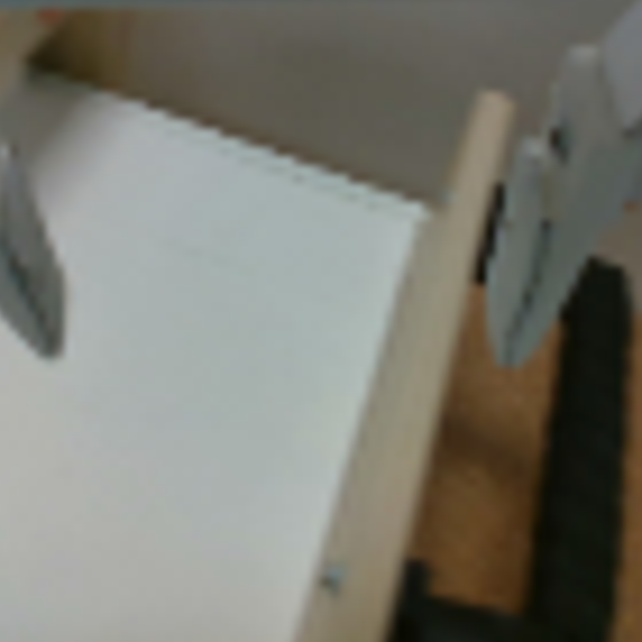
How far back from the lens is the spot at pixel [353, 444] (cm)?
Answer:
It's roughly 39.8 centimetres from the lens.
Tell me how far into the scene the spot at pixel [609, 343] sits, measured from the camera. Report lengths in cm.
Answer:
Depth: 43.2 centimetres.
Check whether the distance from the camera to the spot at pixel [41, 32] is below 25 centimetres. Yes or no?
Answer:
No
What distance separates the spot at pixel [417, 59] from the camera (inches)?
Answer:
It's 23.2 inches away.
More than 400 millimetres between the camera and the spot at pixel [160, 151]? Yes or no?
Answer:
Yes
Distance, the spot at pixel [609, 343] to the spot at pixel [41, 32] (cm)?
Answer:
Around 27.6 centimetres, point to point.
